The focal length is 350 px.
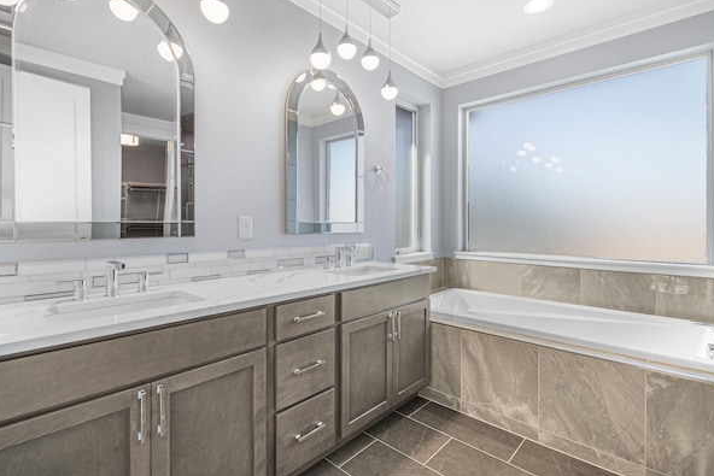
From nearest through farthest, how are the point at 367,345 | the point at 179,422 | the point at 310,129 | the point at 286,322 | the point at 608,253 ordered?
the point at 179,422
the point at 286,322
the point at 367,345
the point at 310,129
the point at 608,253

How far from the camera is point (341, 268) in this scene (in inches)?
92.5

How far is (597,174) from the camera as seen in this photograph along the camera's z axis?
277 centimetres

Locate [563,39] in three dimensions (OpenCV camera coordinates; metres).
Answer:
(1.62, -1.56, 2.73)

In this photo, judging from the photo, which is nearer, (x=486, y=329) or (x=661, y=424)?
(x=661, y=424)

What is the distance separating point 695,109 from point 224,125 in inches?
120

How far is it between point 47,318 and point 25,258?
0.33 metres

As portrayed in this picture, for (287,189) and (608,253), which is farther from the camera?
(608,253)

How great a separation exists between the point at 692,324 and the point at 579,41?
2157 mm

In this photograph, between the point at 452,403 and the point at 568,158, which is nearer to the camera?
the point at 452,403

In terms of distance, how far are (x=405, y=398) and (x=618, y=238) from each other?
2.03 metres

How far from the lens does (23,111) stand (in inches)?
52.0

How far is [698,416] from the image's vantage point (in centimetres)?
154

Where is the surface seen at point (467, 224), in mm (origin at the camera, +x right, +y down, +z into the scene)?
(1099, -133, 3499)

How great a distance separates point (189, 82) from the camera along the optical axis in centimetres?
173

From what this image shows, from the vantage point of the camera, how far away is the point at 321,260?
93.3 inches

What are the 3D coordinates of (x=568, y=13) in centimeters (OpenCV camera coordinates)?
(148, -157, 244)

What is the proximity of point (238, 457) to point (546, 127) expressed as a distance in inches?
126

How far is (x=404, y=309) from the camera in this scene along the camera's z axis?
7.06ft

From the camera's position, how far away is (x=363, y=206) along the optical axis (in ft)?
8.74

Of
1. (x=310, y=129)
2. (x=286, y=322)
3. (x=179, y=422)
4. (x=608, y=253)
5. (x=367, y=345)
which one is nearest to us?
(x=179, y=422)

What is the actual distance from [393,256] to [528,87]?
1.85 metres

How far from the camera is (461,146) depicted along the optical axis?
347 centimetres
